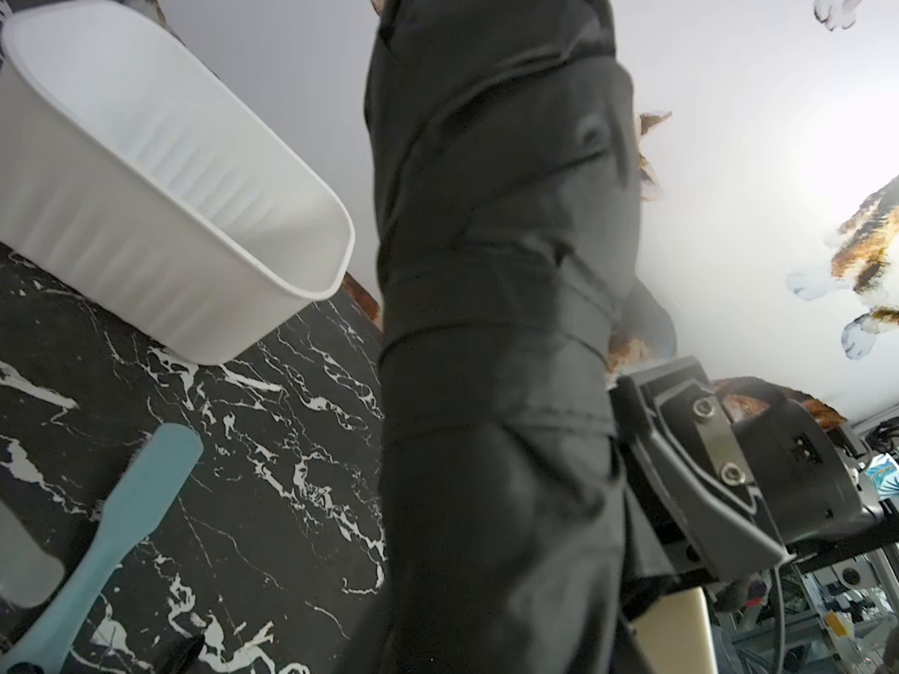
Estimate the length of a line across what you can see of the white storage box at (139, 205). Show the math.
Real size ≈ 19.3 cm
Opposite edges: (83, 294), (219, 81)
Size in the image = sqrt((219 - 83)^2 + (294 - 81)^2) = 253 px
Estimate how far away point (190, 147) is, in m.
0.429
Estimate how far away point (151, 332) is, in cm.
38.0
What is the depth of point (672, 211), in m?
0.616
